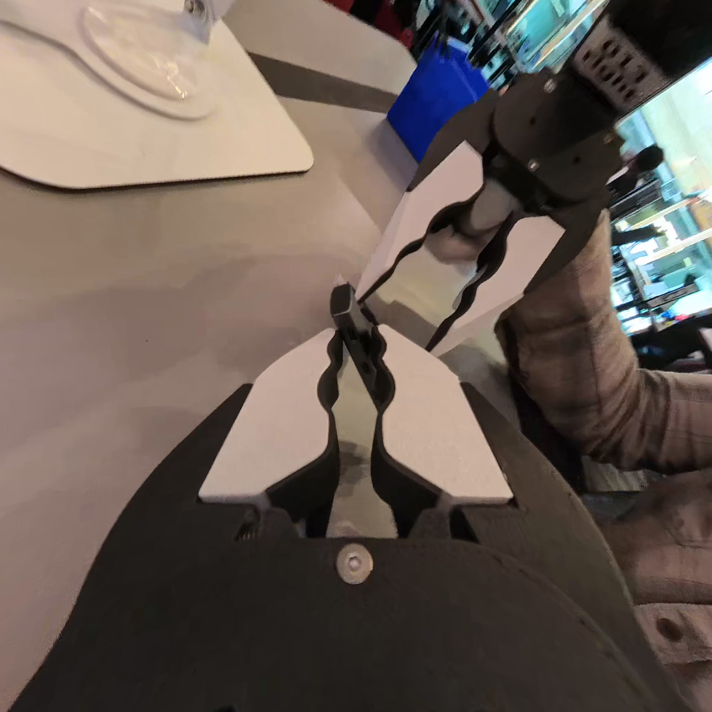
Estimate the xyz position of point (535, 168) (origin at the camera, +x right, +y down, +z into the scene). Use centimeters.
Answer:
(9.5, -9.9, 15.7)

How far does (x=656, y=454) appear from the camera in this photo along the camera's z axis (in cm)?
32.1

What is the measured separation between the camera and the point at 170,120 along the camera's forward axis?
19.6 centimetres

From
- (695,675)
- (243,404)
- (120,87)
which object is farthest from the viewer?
(695,675)

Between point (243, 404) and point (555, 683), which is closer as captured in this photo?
point (555, 683)

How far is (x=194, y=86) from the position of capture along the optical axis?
0.210 meters

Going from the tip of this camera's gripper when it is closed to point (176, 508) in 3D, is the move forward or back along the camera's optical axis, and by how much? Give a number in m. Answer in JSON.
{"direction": "back", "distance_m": 0.082}

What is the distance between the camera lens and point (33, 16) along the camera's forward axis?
160 mm

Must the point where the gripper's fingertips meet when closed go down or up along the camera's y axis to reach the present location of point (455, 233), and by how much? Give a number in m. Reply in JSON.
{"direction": "up", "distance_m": 0.078}

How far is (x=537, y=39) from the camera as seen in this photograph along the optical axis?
4.799 metres

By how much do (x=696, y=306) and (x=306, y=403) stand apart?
20.303ft

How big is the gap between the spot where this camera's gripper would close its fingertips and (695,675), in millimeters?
331

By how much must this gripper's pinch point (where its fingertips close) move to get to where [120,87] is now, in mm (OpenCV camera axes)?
(-139, -147, 33)

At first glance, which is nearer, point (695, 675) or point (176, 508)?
point (176, 508)

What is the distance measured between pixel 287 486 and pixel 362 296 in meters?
0.120

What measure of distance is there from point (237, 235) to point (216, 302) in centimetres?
5.7

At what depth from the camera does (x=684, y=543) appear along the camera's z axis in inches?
9.99

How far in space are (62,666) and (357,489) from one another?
0.534 ft

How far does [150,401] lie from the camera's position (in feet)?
0.457

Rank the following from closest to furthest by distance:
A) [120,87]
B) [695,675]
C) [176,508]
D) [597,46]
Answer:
1. [176,508]
2. [597,46]
3. [120,87]
4. [695,675]

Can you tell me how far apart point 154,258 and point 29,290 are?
0.174 feet

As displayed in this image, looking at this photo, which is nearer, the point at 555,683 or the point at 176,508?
the point at 555,683

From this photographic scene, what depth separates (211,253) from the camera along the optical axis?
186 millimetres

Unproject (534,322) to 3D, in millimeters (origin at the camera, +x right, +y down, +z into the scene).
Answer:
(180, -34, 301)

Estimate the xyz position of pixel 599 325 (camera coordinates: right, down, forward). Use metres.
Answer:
(0.227, -0.029, 0.279)

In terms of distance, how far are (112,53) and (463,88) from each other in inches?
14.79

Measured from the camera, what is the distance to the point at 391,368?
99mm
